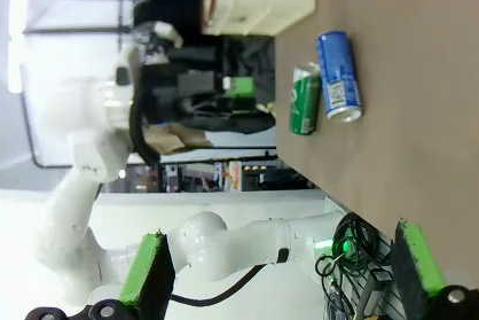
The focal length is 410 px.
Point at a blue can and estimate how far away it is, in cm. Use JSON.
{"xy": [342, 99], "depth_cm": 57.5}
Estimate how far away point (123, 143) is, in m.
0.622
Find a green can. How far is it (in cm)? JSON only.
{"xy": [306, 76], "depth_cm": 76.1}
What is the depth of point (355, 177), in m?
0.616
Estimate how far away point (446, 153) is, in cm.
38.6
